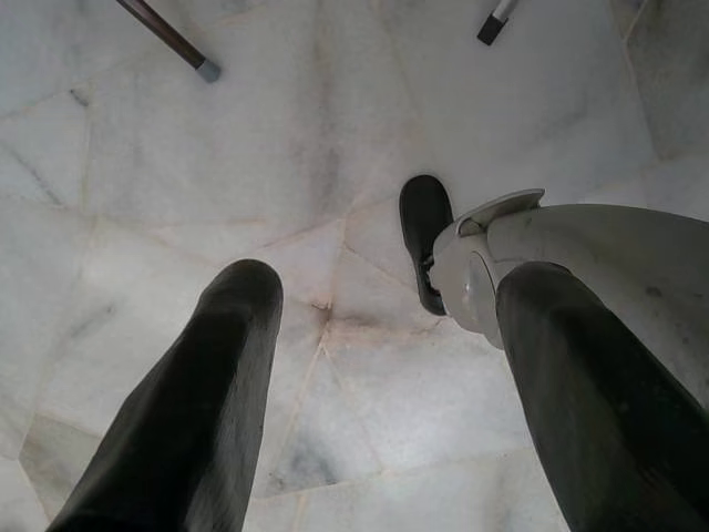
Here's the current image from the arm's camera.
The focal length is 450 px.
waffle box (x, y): waffle box not visible
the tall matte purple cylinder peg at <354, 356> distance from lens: not visible
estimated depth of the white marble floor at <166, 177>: 61 centimeters
